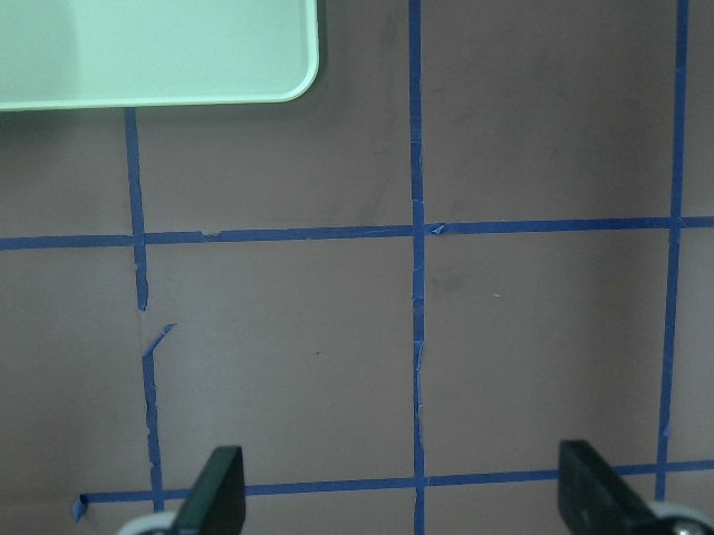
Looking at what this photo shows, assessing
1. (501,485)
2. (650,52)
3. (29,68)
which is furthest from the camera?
(501,485)

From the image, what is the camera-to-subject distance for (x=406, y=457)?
487 mm

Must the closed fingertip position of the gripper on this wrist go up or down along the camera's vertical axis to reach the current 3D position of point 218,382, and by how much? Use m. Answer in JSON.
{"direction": "down", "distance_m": 0.045}

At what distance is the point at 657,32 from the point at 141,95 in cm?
44.7

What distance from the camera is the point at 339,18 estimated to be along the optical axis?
1.424 ft

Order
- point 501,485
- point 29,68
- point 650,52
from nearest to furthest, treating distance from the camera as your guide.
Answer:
point 29,68
point 650,52
point 501,485

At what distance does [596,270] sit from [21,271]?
0.509 m

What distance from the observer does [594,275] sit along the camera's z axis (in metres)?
0.475

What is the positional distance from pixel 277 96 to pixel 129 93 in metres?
0.123

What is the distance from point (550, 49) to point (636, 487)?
422mm

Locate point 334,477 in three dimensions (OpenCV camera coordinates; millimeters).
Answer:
(-23, 196, 485)

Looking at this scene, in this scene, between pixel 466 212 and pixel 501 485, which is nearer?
pixel 466 212

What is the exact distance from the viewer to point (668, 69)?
454 millimetres

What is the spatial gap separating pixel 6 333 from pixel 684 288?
2.014ft

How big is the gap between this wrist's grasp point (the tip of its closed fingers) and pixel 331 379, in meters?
0.318

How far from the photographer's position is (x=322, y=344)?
1.538 ft

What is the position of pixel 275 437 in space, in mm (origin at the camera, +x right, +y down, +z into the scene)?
(-77, 155, 477)

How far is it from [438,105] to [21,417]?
1.516 feet

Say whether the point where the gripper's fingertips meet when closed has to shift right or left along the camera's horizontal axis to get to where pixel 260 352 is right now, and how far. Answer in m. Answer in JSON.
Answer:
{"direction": "left", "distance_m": 0.101}

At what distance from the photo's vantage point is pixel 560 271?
1.550ft

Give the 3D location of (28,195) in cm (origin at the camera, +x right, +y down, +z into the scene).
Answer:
(-28.0, -6.3, 43.8)

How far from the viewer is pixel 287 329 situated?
465 millimetres

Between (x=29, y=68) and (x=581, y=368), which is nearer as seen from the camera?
(x=29, y=68)

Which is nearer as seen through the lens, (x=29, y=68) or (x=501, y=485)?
(x=29, y=68)

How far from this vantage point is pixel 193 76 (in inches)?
17.01

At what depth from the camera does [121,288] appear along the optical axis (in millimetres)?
452

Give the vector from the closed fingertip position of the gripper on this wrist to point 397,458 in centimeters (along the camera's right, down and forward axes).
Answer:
(2.4, 12.0, 32.6)
